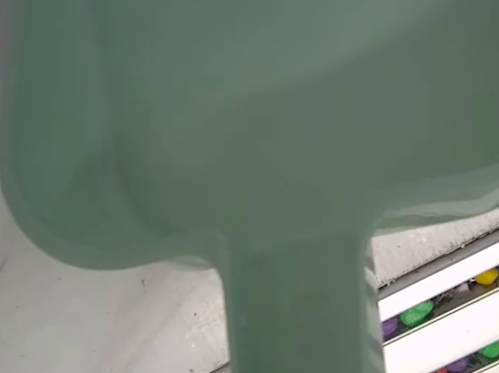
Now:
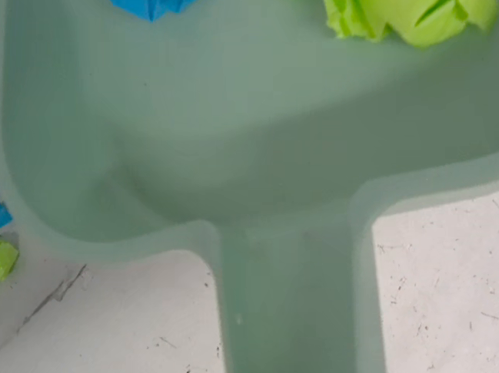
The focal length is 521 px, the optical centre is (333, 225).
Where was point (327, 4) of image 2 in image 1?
out of view
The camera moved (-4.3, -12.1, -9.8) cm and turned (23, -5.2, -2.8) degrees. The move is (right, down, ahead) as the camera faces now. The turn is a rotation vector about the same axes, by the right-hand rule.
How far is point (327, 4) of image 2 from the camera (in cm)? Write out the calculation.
Match in image 1: out of view, so can't triangulate
Depth ~ 13.6 cm
